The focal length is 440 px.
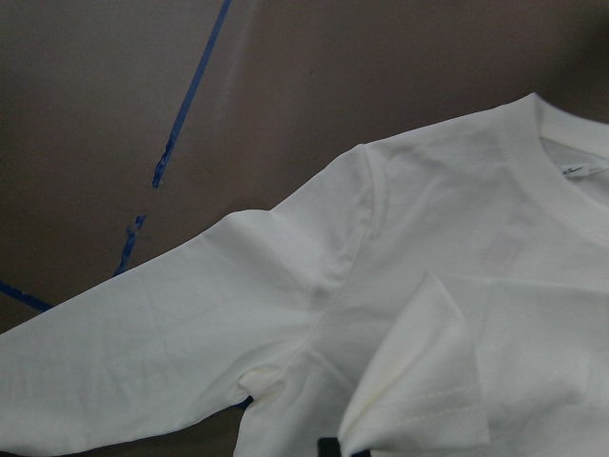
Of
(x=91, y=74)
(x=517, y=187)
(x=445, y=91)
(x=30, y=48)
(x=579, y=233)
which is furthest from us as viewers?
(x=30, y=48)

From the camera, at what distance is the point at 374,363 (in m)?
0.161

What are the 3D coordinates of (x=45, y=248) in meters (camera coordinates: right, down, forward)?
(-0.263, 0.021, 0.444)

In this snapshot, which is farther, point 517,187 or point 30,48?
point 30,48

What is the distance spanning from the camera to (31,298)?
433 mm

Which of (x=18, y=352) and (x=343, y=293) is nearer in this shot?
(x=343, y=293)

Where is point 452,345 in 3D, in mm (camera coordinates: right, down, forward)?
(53, 43, 160)

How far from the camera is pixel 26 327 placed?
0.424m

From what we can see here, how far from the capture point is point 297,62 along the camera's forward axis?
1.327 ft

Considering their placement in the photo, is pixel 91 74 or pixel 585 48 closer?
pixel 585 48

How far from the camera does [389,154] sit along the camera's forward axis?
350mm

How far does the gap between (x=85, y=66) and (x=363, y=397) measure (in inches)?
19.76

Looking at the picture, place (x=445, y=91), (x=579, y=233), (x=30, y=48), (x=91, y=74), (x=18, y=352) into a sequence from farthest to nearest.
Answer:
1. (x=30, y=48)
2. (x=91, y=74)
3. (x=18, y=352)
4. (x=445, y=91)
5. (x=579, y=233)

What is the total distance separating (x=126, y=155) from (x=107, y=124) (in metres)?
0.051

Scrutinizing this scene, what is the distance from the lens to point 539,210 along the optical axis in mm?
304

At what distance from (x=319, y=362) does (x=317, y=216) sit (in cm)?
11.3

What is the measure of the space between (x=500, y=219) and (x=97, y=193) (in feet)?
1.216

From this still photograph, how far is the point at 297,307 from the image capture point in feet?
1.117

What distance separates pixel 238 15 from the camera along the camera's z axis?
445 millimetres

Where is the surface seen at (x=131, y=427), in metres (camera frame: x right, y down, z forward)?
(-0.142, 0.164, 0.358)

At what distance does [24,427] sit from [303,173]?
1.095 ft

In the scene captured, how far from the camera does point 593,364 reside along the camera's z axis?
269 mm

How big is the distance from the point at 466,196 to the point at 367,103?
0.377 ft
